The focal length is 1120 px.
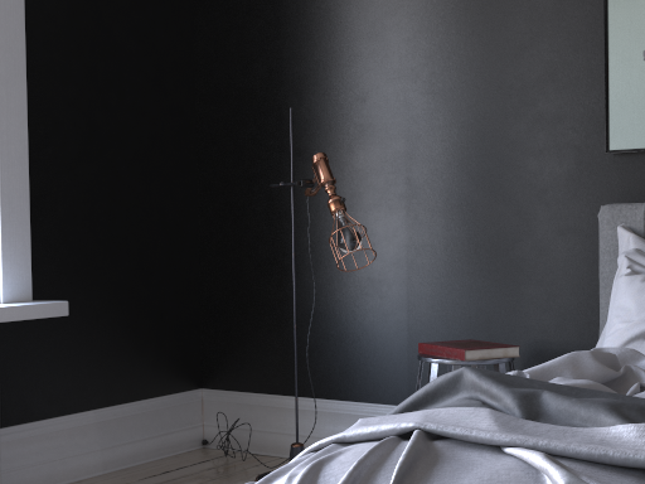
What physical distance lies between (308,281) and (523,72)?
1545mm

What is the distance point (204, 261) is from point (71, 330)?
106cm

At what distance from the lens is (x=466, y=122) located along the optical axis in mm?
5385

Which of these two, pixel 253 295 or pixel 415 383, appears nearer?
pixel 415 383

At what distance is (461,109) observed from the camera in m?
5.40

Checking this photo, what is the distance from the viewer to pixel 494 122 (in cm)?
531

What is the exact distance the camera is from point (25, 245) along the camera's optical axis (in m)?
5.00

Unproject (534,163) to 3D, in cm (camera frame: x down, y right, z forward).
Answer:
(-36, 97, 521)

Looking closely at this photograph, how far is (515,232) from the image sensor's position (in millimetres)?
5261

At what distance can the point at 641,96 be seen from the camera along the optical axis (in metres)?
4.89

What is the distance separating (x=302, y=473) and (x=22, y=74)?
2.92 metres

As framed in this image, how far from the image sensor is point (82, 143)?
5506mm

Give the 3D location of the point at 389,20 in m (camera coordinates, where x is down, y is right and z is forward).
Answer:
(-1.09, 0.33, 5.60)

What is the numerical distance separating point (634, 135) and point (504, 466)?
266 cm

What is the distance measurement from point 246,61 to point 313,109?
52 cm

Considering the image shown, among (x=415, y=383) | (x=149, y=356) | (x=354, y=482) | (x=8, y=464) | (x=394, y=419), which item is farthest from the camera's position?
(x=149, y=356)

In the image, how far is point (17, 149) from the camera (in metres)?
4.96

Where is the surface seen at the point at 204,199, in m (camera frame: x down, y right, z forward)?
(-0.24, -0.66, 6.25)

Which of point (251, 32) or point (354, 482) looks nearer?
point (354, 482)

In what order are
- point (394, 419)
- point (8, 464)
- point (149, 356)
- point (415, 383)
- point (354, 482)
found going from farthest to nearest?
1. point (149, 356)
2. point (415, 383)
3. point (8, 464)
4. point (394, 419)
5. point (354, 482)

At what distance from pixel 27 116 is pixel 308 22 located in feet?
5.32

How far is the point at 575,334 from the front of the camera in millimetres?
5118

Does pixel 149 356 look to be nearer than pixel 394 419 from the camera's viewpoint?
No
